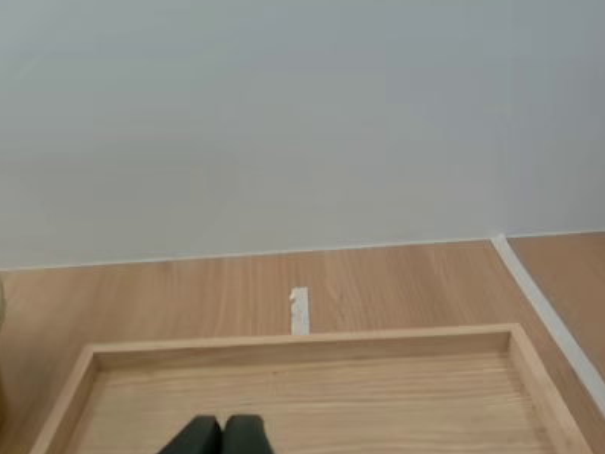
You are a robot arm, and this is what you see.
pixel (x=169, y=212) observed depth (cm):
47.7
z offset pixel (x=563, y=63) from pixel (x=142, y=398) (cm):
10.0
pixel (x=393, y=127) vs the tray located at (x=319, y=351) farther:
pixel (x=393, y=127)
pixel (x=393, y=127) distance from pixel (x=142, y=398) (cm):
26.2
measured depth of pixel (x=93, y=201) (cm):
47.1
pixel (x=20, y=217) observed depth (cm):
47.6
